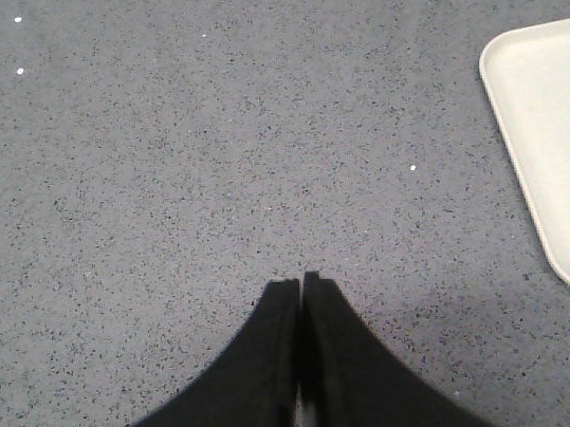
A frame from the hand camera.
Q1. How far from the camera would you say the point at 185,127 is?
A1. It's roughly 0.449m from the lens.

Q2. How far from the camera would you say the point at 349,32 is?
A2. It's roughly 0.460m from the lens.

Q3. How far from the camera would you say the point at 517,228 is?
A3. It's roughly 0.351m from the lens.

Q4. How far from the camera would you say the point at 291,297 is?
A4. It's roughly 0.113m from the lens.

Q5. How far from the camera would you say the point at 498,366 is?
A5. It's roughly 0.318m from the lens.

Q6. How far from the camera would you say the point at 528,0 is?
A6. It's roughly 0.432m from the lens.

